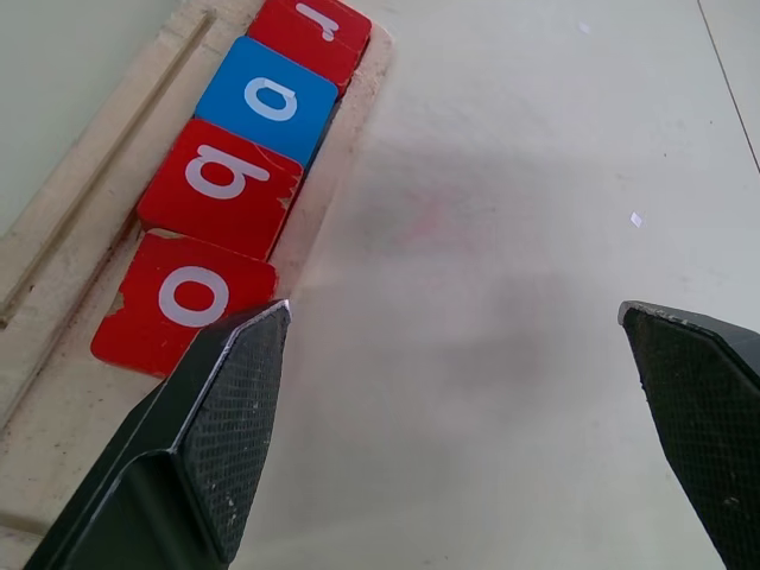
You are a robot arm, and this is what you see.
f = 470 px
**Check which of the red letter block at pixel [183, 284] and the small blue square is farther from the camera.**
small blue square

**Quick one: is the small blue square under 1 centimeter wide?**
No

